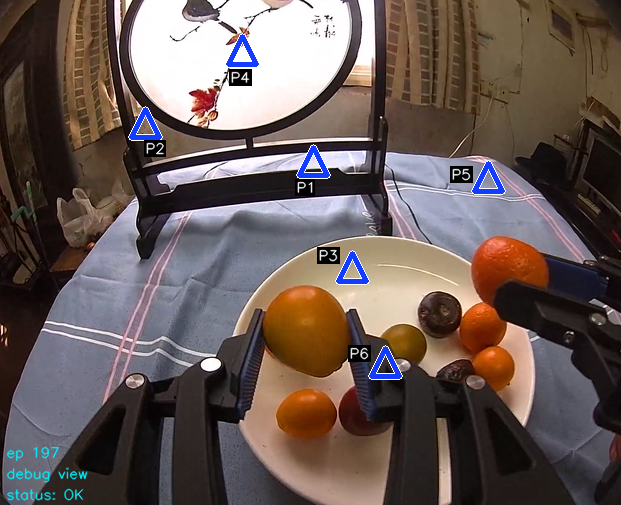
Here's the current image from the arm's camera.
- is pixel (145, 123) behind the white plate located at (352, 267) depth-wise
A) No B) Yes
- B
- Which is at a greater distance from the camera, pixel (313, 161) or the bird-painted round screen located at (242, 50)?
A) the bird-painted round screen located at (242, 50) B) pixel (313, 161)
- B
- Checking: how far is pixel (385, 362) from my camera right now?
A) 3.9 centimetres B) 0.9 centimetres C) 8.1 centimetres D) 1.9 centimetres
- C
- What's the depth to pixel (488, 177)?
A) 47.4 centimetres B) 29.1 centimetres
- A
